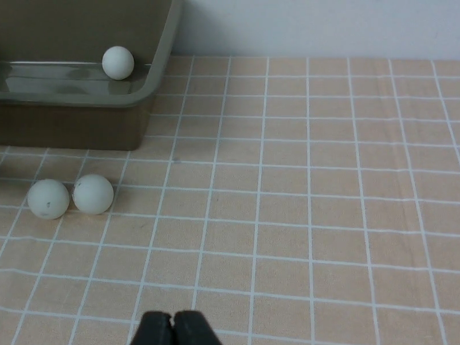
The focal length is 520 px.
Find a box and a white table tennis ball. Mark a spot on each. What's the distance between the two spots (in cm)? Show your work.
Box: at (31, 44), depth ≈ 69.5 cm
White table tennis ball: at (91, 189), depth ≈ 49.5 cm
Gap across the image ≈ 22.9 cm
Depth gap = 69.5 - 49.5 = 20.0 cm
Straight-line distance = √(gap across the image² + depth gap²) = √(22.9² + 20.0²) = 30.4 cm
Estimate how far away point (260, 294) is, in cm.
43.5
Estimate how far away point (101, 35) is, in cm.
66.8
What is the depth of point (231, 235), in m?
0.480
